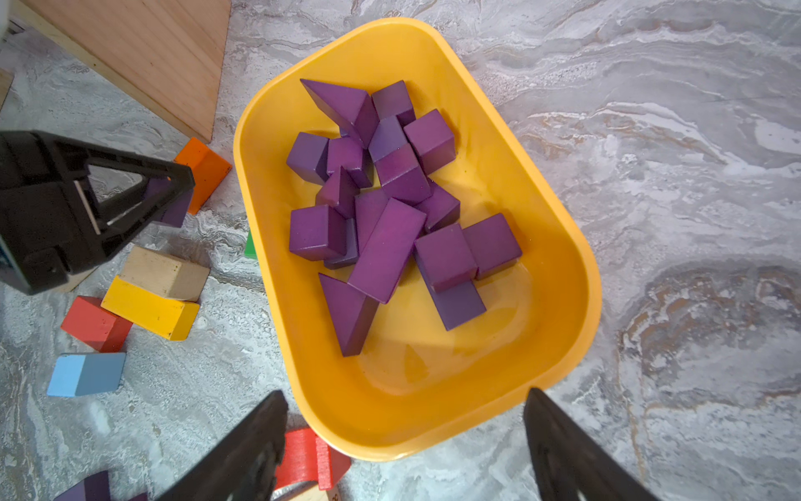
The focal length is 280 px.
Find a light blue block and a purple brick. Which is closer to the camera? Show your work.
Light blue block: pixel (84, 374), depth ≈ 22.5 cm
Purple brick: pixel (376, 272), depth ≈ 18.5 cm
Depths: 18.5 < 22.5
Answer: purple brick
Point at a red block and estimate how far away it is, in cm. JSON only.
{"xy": [90, 322], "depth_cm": 25.2}
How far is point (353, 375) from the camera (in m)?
0.193
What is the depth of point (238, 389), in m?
0.223
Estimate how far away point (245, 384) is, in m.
0.222
